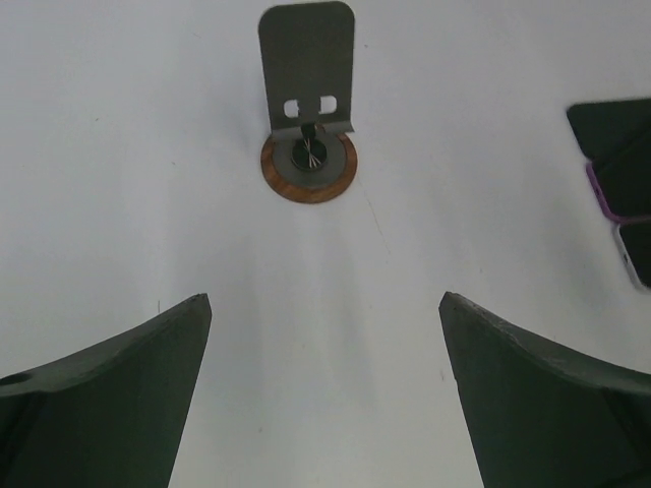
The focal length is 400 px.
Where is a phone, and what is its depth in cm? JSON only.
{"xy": [632, 236], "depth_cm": 39.3}
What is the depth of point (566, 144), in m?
0.43
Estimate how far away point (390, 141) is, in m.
0.41
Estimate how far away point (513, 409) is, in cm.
9.0
